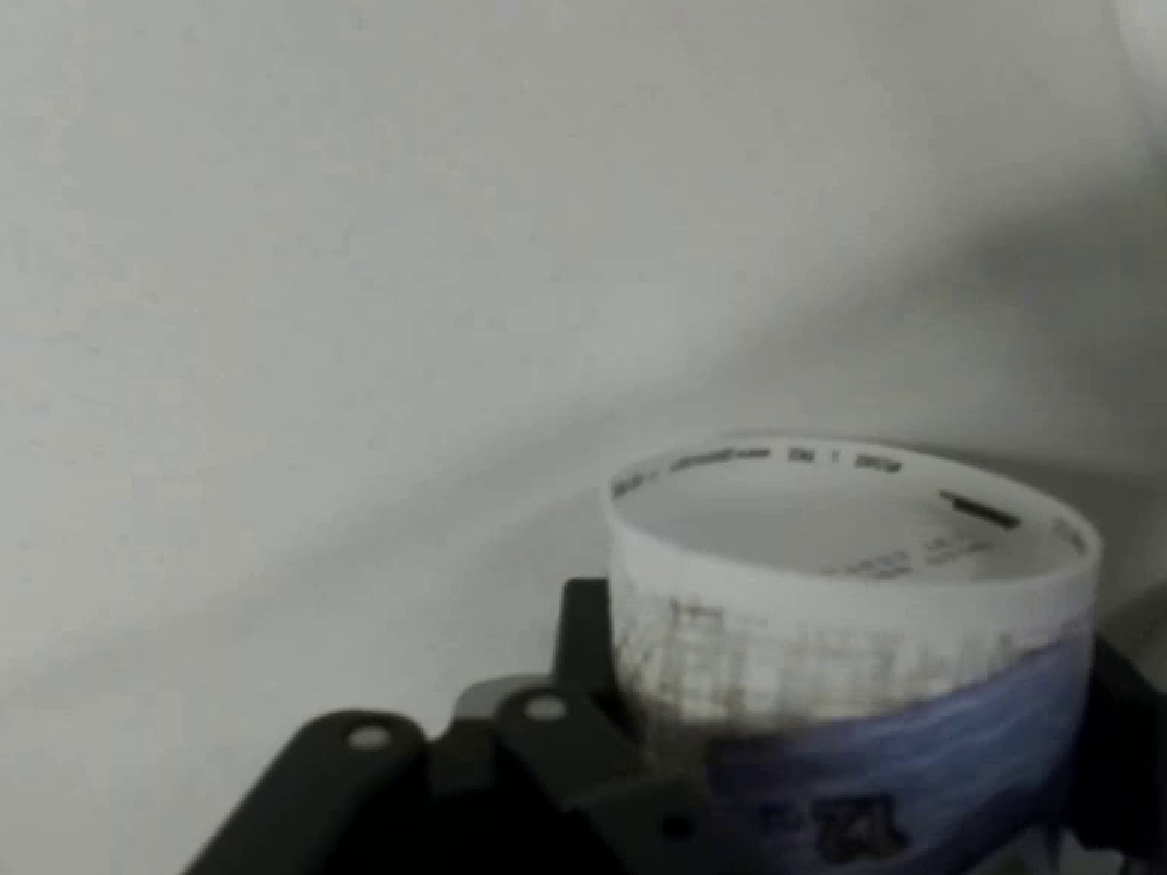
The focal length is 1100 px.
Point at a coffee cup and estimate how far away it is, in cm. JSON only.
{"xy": [854, 630], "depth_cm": 12.0}
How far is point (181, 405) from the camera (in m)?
0.163
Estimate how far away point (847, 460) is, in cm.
16.2
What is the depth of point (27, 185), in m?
0.146
